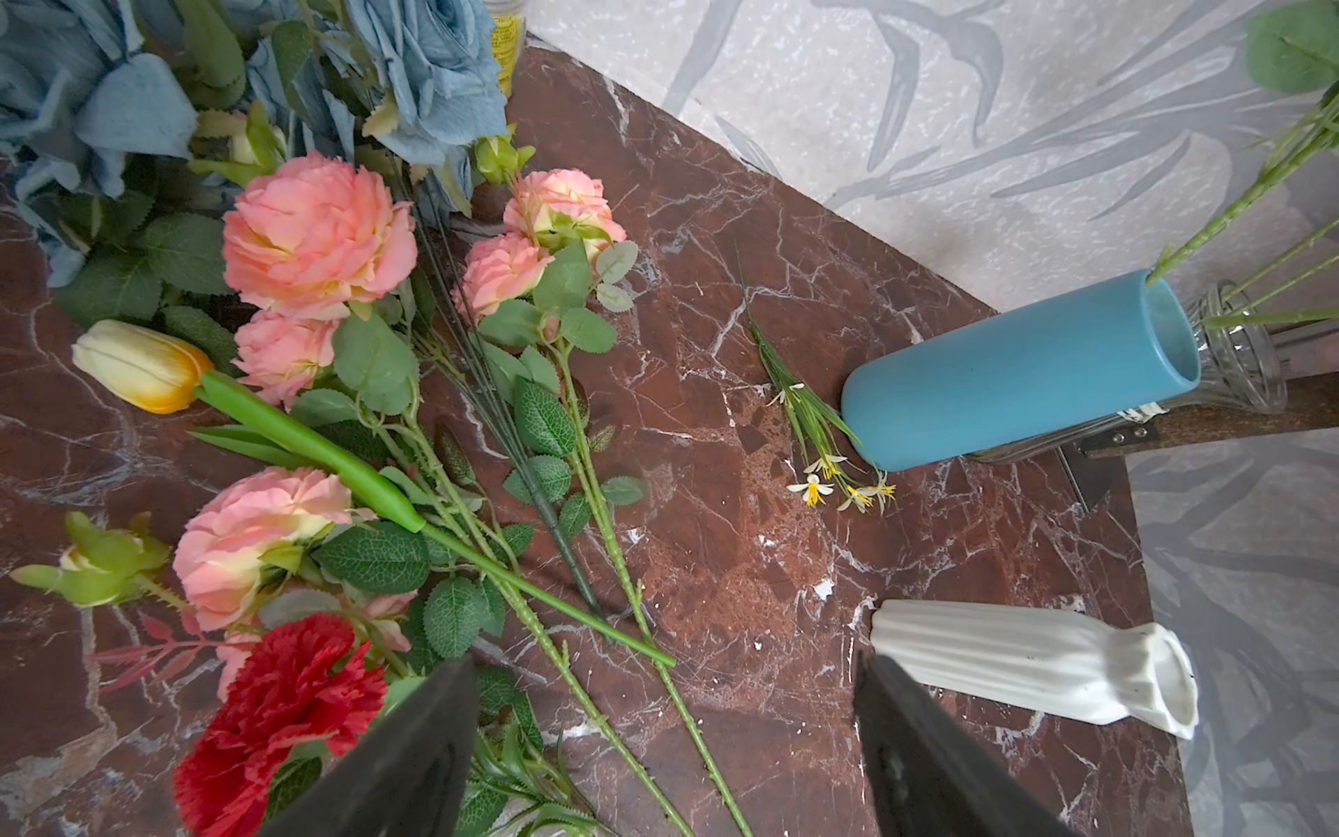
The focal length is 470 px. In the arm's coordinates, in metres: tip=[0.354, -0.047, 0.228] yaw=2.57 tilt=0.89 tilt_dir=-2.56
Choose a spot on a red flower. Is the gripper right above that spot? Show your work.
Red flower: pixel (295, 702)
Spot straight below the gripper: (505, 617)
Error right in the image ≈ -0.082 m
Error up in the image ≈ -0.019 m
Image right, in the arm's axes = (cos(yaw), sin(yaw)) = (cos(2.57), sin(2.57)) = (-0.841, 0.541)
Image up, in the arm's axes = (-sin(yaw), cos(yaw)) = (-0.541, -0.841)
Move = error right · image right + error up · image up = -0.082 · (-0.841, 0.541) + (-0.019) · (-0.541, -0.841) = (0.079, -0.028) m
New position = tip + move = (0.354, -0.047) + (0.079, -0.028) = (0.433, -0.075) m
Length of the move = √(0.079² + (-0.028)²) = 0.084 m
Lined up (within 0.02 m)? 0.084 ≥ 0.02, so no
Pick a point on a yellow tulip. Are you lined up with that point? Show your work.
Yellow tulip: pixel (150, 367)
Spot straight below the gripper: (505, 617)
Error right in the image ≈ -0.167 m
Error up in the image ≈ 0.102 m
Image right, in the arm's axes = (cos(yaw), sin(yaw)) = (cos(2.57), sin(2.57)) = (-0.841, 0.541)
Image up, in the arm's axes = (-sin(yaw), cos(yaw)) = (-0.541, -0.841)
Move = error right · image right + error up · image up = -0.167 · (-0.841, 0.541) + 0.102 · (-0.541, -0.841) = (0.085, -0.176) m
New position = tip + move = (0.354, -0.047) + (0.085, -0.176) = (0.439, -0.223) m
Length of the move = √(0.085² + (-0.176)²) = 0.195 m
Lined up (within 0.02 m)? 0.195 ≥ 0.02, so no
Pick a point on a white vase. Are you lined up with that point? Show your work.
White vase: pixel (1048, 660)
Spot straight below the gripper: (505, 617)
Error right in the image ≈ 0.299 m
Error up in the image ≈ -0.025 m
Image right, in the arm's axes = (cos(yaw), sin(yaw)) = (cos(2.57), sin(2.57)) = (-0.841, 0.541)
Image up, in the arm's axes = (-sin(yaw), cos(yaw)) = (-0.541, -0.841)
Move = error right · image right + error up · image up = 0.299 · (-0.841, 0.541) + (-0.025) · (-0.541, -0.841) = (-0.238, 0.183) m
New position = tip + move = (0.354, -0.047) + (-0.238, 0.183) = (0.116, 0.136) m
Length of the move = √((-0.238)² + 0.183²) = 0.300 m
Lined up (within 0.02 m)? 0.300 ≥ 0.02, so no
